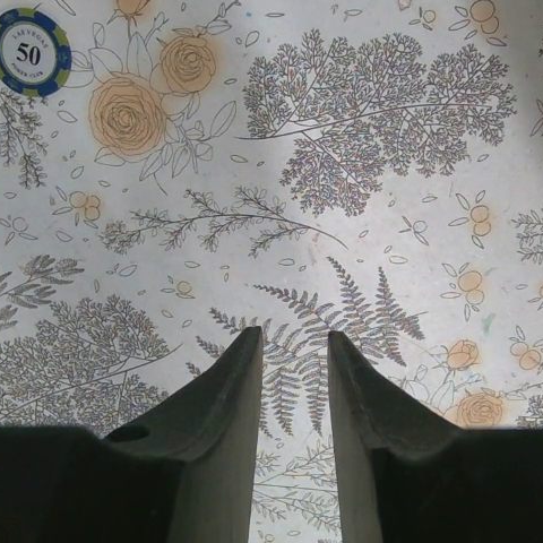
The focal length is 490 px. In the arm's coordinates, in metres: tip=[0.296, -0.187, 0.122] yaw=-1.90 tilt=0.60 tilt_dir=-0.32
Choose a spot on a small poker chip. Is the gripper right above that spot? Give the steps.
Small poker chip: at (31, 53)
Spot straight below the gripper: (301, 252)
Gap right in the picture ≈ -0.132 m
Gap up in the picture ≈ 0.099 m
Picture right, in the arm's axes = (cos(yaw), sin(yaw)) = (cos(-1.90), sin(-1.90)) = (-0.323, -0.946)
Picture up, in the arm's axes = (-sin(yaw), cos(yaw)) = (0.946, -0.323)
Move = gap right × picture right + gap up × picture up = -0.132 × (-0.323, -0.946) + 0.099 × (0.946, -0.323) = (0.136, 0.093) m
Goal = tip + move = (0.296, -0.187) + (0.136, 0.093) = (0.432, -0.094) m
Distance to move = √(0.136² + 0.093²) = 0.165 m
Lined up (within 0.02 m)? 0.165 ≥ 0.02, so no
